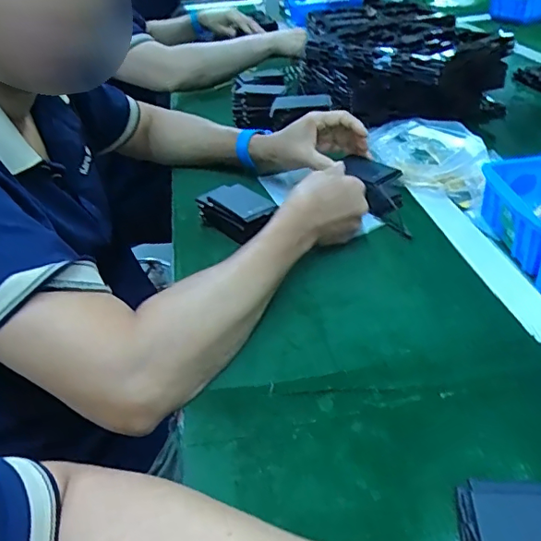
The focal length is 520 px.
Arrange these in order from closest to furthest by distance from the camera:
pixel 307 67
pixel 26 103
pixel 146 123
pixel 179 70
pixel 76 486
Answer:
pixel 76 486 → pixel 26 103 → pixel 146 123 → pixel 307 67 → pixel 179 70

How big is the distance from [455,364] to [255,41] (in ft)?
2.834

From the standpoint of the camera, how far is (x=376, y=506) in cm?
32.5

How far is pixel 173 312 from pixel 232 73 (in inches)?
33.04

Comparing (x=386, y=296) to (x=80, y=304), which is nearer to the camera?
(x=80, y=304)

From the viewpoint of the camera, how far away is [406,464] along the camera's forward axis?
1.145ft

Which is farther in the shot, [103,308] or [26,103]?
[26,103]

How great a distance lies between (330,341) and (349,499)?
5.76 inches

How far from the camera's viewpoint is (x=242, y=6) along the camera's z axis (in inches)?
83.50

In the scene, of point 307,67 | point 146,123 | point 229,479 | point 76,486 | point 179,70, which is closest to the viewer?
point 76,486

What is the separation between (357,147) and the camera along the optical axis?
2.146 ft

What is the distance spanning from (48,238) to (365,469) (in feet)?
0.917

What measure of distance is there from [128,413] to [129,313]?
72 mm

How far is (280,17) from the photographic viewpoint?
180.4 centimetres

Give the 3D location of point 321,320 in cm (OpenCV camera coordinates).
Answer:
(4.6, 4.5, 47.1)

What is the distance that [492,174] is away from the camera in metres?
0.573

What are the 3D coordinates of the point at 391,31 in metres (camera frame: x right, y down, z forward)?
(0.238, -0.468, 1.021)

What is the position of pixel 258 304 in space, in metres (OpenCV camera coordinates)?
(-0.011, 0.029, 0.441)

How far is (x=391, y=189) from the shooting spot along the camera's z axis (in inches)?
24.92

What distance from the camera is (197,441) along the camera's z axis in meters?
0.376

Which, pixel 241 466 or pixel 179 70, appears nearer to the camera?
pixel 241 466

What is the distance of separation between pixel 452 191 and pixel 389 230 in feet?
0.395

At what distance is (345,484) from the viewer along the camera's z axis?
339mm
